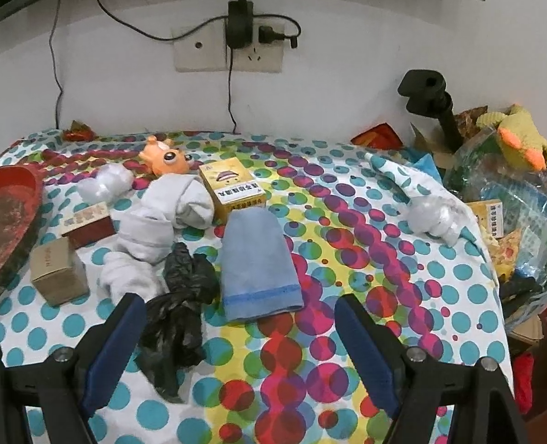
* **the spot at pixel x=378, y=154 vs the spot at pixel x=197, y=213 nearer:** The spot at pixel x=197, y=213.
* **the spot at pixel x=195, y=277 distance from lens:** 0.21 metres.
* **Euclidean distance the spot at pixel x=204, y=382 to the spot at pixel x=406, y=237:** 0.26 metres.
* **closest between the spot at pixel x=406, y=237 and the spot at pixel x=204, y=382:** The spot at pixel x=204, y=382.
